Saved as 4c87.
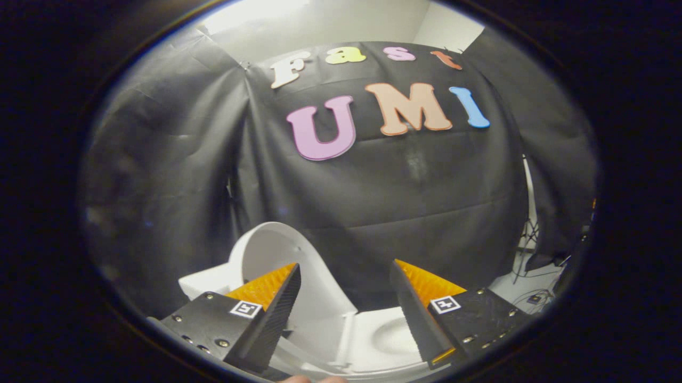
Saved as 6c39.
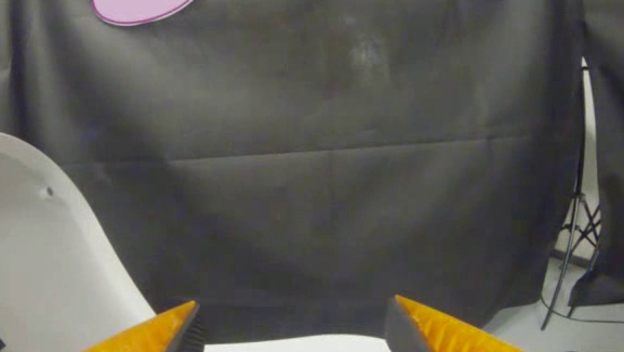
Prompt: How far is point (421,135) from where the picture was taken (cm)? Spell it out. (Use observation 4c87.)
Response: Sixty-five centimetres

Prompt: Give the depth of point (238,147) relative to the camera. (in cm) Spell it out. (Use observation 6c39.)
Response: Sixty-six centimetres

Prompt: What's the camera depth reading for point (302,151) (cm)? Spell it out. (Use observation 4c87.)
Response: Seventy-one centimetres

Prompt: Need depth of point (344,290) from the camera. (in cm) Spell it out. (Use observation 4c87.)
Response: Sixty-eight centimetres

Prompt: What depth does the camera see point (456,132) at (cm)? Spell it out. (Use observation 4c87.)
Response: Sixty-four centimetres

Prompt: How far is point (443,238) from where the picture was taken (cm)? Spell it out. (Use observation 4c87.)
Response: Sixty-two centimetres

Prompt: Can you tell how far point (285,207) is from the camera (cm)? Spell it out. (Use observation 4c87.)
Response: Seventy-one centimetres

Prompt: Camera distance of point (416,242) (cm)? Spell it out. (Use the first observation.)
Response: Sixty-four centimetres

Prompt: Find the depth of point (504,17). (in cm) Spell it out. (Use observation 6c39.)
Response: Sixty-nine centimetres

